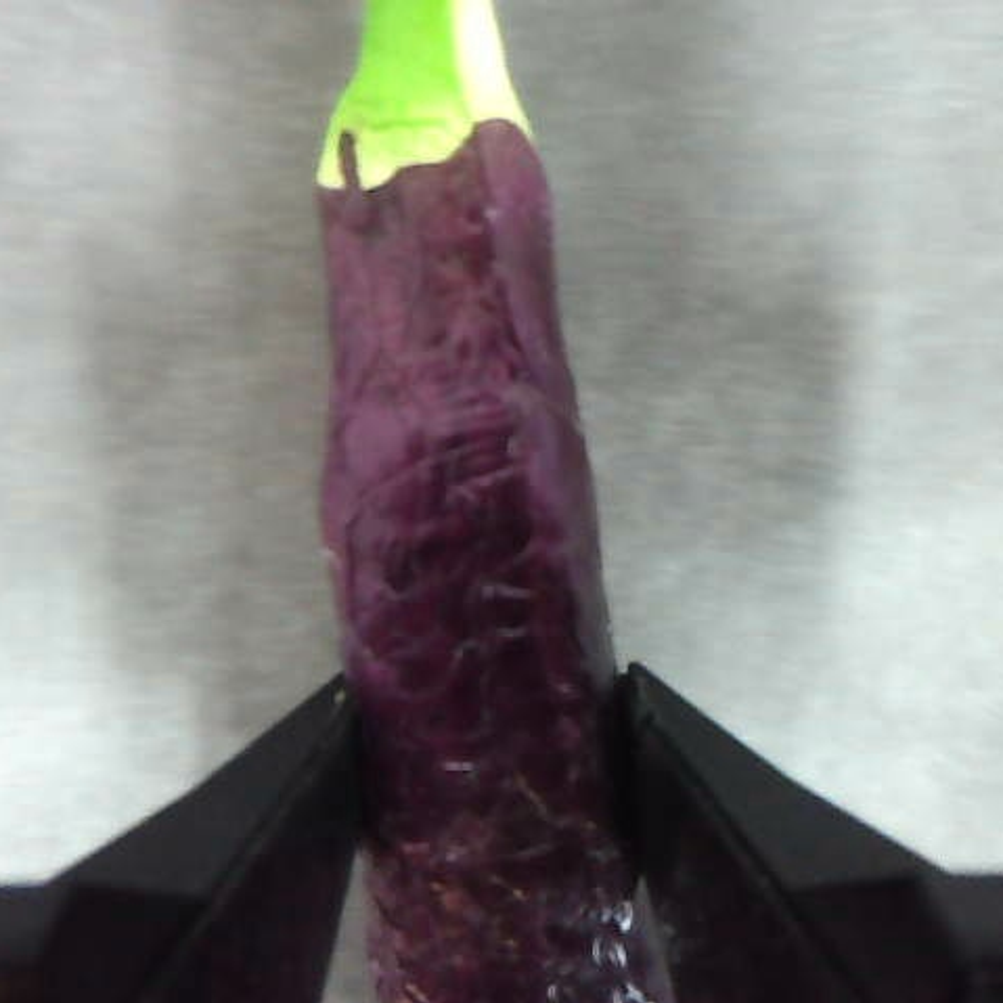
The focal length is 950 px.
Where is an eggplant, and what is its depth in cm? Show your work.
Location: (470, 564)
Endpoints: (323, 528), (593, 490)
Size in pixels = √((593 − 323)² + (528 − 490)²) = 273 px
True size ≈ 3.2 cm
Depth = focal length × true size ÷ size in pixels = 950 × 3.2 ÷ 273 = 11.1 cm
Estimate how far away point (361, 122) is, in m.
0.11
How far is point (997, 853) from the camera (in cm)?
15.9
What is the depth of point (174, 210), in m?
0.13
